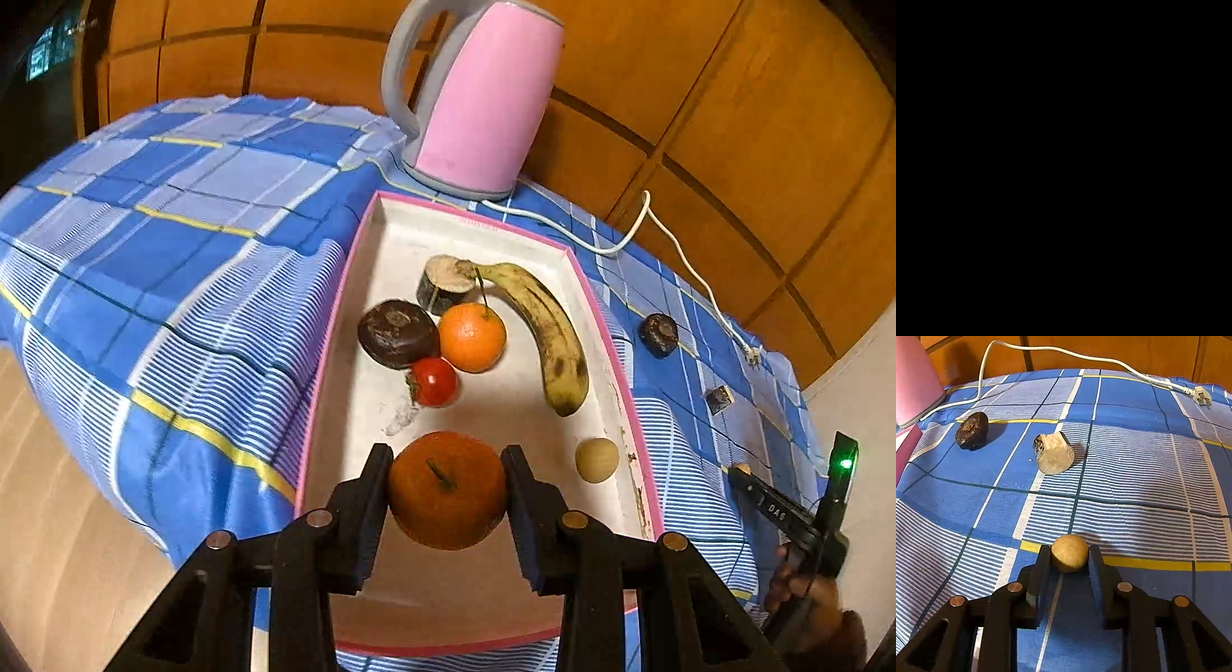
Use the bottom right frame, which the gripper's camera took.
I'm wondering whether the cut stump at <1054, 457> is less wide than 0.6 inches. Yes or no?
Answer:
no
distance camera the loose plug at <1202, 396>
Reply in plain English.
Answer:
It's 8.9 inches away.
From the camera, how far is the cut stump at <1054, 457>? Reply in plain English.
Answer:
Looks like 6.0 inches.
